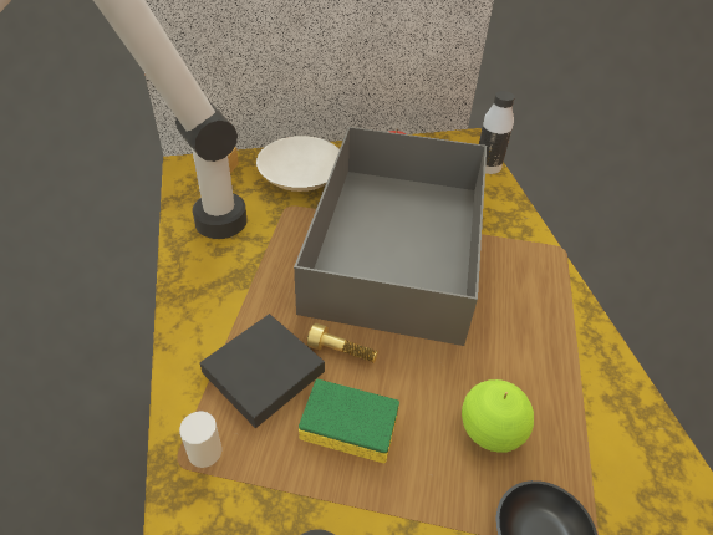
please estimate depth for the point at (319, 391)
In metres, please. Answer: 0.634 m
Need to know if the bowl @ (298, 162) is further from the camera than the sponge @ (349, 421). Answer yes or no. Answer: yes
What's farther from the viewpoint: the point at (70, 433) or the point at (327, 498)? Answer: the point at (70, 433)
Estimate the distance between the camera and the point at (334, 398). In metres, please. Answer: 0.629 m
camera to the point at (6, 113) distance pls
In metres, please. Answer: 2.155 m
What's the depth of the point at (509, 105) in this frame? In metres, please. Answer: 0.893 m
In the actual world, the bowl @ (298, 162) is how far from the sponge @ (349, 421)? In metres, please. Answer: 0.506 m
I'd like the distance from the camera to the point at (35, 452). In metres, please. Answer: 1.232 m
